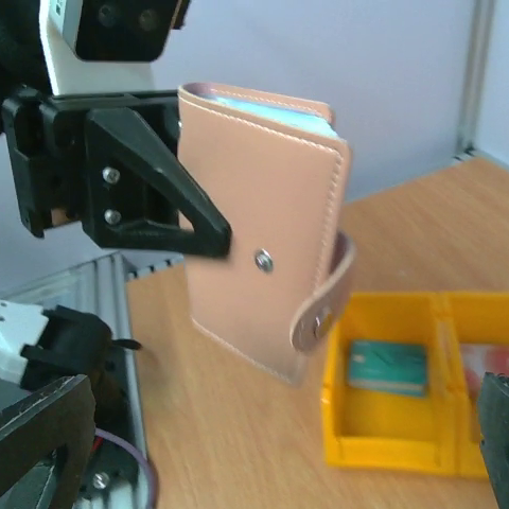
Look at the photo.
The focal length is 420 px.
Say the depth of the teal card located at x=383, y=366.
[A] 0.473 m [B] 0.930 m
A
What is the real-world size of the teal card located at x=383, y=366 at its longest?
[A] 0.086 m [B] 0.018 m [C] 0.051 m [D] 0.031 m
A
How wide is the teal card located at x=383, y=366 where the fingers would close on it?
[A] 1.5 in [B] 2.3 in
B
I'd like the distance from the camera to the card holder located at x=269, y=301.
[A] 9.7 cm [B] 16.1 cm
B
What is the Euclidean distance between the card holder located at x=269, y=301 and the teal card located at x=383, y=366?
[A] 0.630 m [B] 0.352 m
B
